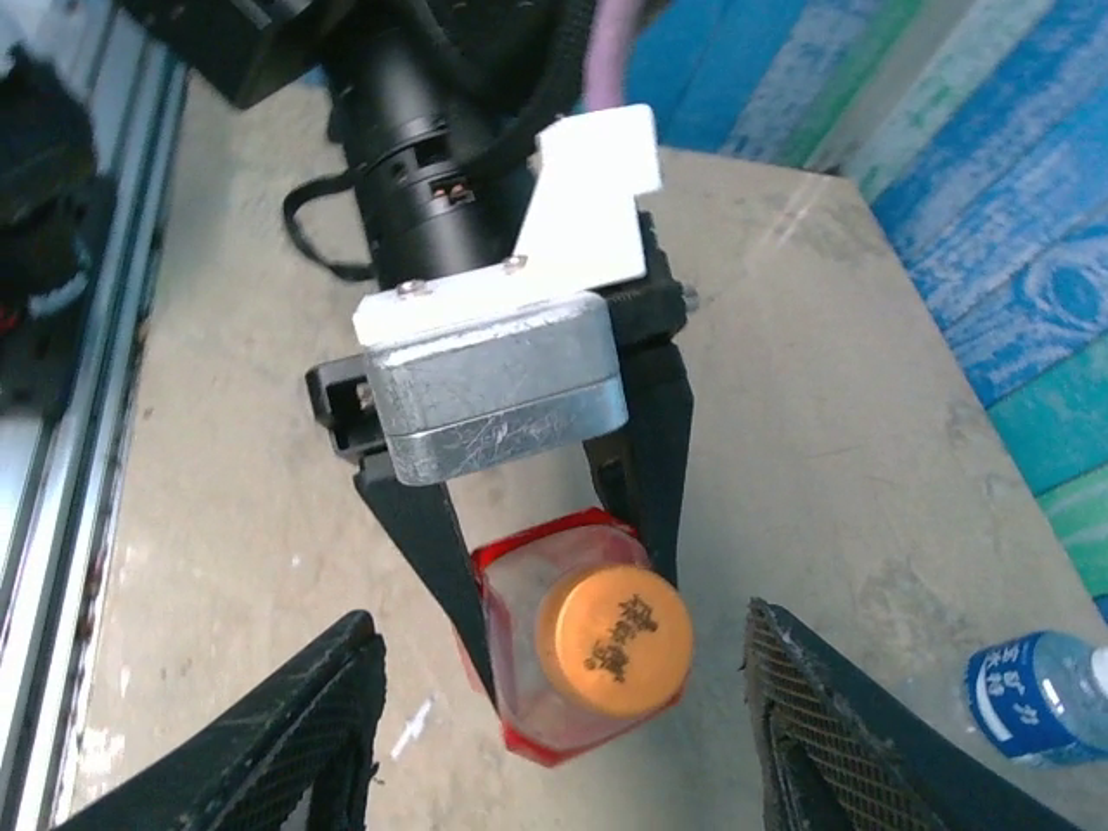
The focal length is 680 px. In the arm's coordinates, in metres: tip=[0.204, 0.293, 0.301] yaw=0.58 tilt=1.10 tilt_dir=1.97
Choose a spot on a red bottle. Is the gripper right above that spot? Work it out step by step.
Red bottle: at (520, 714)
Where the gripper would land: (362, 795)
Gap right in the picture ~ 0.016 m
Gap up in the picture ~ 0.005 m
Picture right, in the arm's axes = (cos(yaw), sin(yaw)) = (cos(0.58), sin(0.58)) = (0.836, 0.548)
Picture up, in the arm's axes = (-sin(yaw), cos(yaw)) = (-0.548, 0.836)
Move = gap right * picture right + gap up * picture up = 0.016 * (0.836, 0.548) + 0.005 * (-0.548, 0.836) = (0.011, 0.013) m
Goal = tip + move = (0.204, 0.293) + (0.011, 0.013) = (0.215, 0.306) m
Length of the move = sqrt(0.011**2 + 0.013**2) = 0.017 m
Lined up (within 0.02 m)? 0.017 < 0.02, so yes
